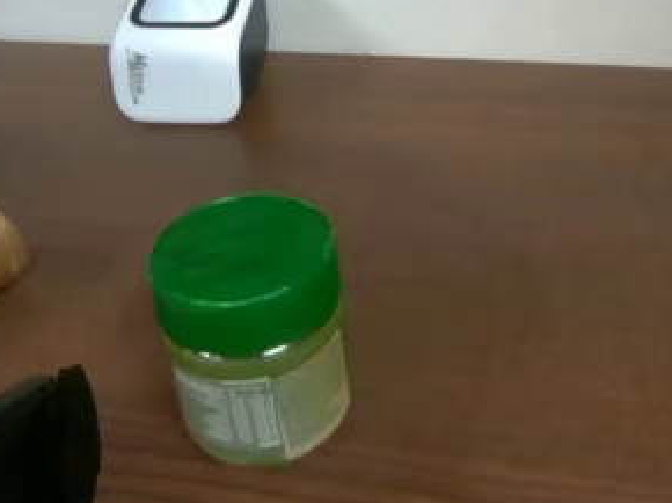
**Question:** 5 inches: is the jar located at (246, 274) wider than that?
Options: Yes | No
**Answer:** No

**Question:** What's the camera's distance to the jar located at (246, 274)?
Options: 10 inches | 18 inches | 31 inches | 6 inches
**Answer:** 10 inches

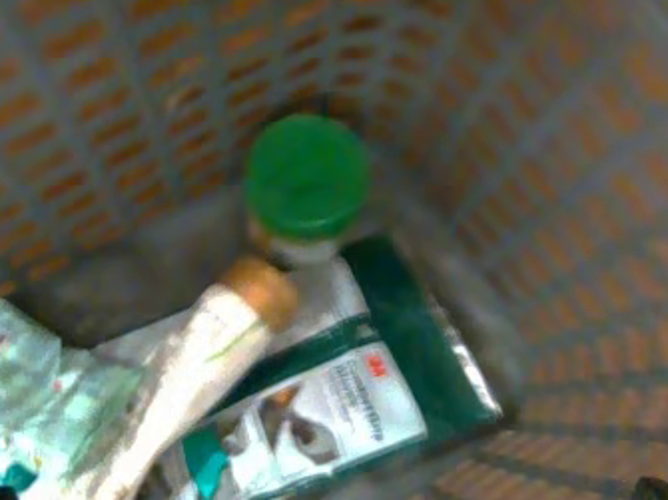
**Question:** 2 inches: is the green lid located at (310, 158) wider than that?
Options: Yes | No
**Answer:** Yes

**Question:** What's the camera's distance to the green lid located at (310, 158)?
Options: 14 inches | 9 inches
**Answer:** 14 inches

